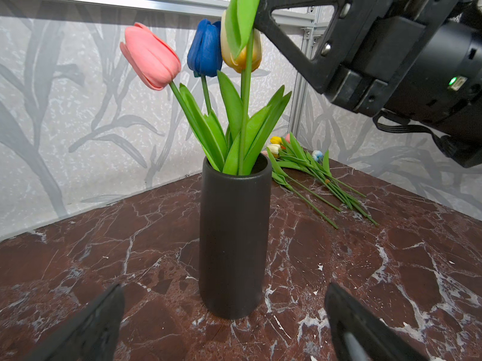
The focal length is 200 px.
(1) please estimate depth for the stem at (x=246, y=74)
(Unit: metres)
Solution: Along the camera's viewing axis, the stem at (x=246, y=74) is 0.173 metres out.
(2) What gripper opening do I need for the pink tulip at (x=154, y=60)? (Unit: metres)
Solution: The real width of the pink tulip at (x=154, y=60) is roughly 0.032 metres.
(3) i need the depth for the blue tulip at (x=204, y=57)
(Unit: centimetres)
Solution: The blue tulip at (x=204, y=57) lies at roughly 18.0 centimetres from the camera.
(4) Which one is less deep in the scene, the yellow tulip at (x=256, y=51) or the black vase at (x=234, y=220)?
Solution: Out of the yellow tulip at (x=256, y=51) and the black vase at (x=234, y=220), closest to the camera is the yellow tulip.
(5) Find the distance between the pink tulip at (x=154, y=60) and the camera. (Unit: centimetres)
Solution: In this image, the depth of the pink tulip at (x=154, y=60) is roughly 16.0 centimetres.
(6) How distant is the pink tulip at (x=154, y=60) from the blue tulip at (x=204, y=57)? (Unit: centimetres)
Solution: The vector from the blue tulip at (x=204, y=57) to the pink tulip at (x=154, y=60) has a length of 4.5 centimetres.
